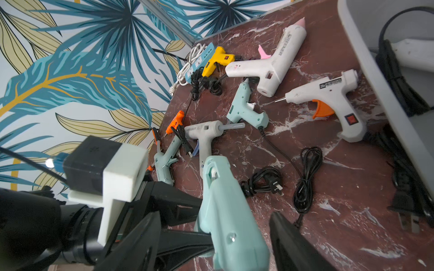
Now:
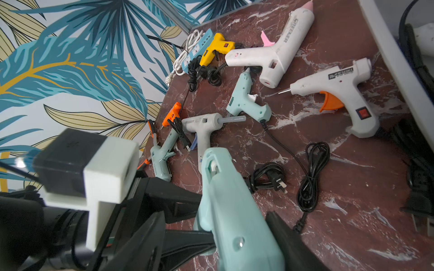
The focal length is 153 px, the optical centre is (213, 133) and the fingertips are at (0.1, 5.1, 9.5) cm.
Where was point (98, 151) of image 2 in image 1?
[115, 155]
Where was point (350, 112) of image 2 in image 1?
[340, 118]
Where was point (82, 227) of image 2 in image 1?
[93, 224]
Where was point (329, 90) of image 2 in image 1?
[320, 99]
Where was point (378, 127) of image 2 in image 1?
[365, 132]
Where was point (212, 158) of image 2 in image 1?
[212, 165]
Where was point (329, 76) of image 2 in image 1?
[320, 85]
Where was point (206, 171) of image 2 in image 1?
[207, 177]
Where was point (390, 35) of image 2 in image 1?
[367, 51]
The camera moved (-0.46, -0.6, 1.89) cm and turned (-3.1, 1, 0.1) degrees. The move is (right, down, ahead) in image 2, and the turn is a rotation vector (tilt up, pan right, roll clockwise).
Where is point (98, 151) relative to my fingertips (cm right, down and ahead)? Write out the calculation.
Match in image 1: (115, 155)
Lens distortion: small
Corrected for the turn = (115, 155) rotated by (3.1, -1, -0.1) degrees = (112, 147)
Parallax in x = 112 - 98 = 14 px
Pixels from centre = 112 - 213 = -101 px
Depth = (focal length * move right - pixels from centre * move ahead) / parallax = (153 * (-0.46) - (-101) * 1.89) / 14 = (-70.38 - (-190.89)) / 14 = 120.51 / 14 = 8.6 cm
Right of the camera = (x - centre x) * depth / focal length = (98 - 213) * 8.6 / 153 = -6.5 cm
Down from the camera = (y - centre y) * depth / focal length = (151 - 133) * 8.6 / 153 = 1.0 cm
Offset = (right, down, depth) - fingertips = (-6.5, 1.0, 8.6) - (0.1, 5.1, 9.5) = (-6.6, -4.1, -0.9) cm
Between the fingers? no
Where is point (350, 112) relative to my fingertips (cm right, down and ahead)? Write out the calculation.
Match in image 1: (340, 118)
Lens distortion: small
Corrected for the turn = (340, 118) rotated by (3.1, -1, -0.1) degrees = (336, 110)
Parallax in x = 336 - 350 = -14 px
Pixels from centre = 336 - 213 = 123 px
Depth = (focal length * move right - pixels from centre * move ahead) / parallax = (153 * (-0.46) - 123 * 1.89) / (-14) = (-70.38 - 232.47) / (-14) = -302.85 / (-14) = 21.6 cm
Right of the camera ≈ 19.6 cm
Down from the camera ≈ -2.7 cm
Offset = (right, down, depth) - fingertips = (19.6, -2.7, 21.6) - (0.1, 5.1, 9.5) = (19.5, -7.8, 12.1) cm
Between the fingers? no
